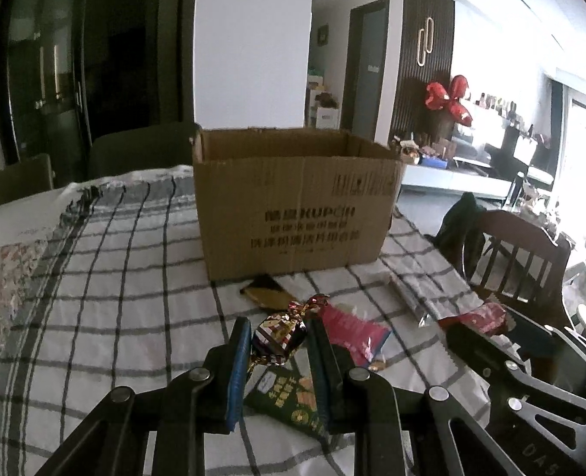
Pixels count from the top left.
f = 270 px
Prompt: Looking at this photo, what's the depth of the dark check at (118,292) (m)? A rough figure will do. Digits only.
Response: 0.27

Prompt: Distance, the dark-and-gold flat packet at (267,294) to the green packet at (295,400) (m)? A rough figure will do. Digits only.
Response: 0.12

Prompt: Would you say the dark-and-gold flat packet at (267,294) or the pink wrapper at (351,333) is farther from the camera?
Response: dark-and-gold flat packet

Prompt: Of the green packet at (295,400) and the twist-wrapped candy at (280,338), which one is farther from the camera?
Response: green packet

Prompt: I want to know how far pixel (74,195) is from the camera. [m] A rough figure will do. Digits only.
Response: 0.50

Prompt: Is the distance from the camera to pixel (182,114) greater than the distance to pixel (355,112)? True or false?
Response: False

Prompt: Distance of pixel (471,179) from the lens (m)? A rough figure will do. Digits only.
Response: 2.35

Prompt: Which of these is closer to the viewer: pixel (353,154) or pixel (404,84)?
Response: pixel (353,154)

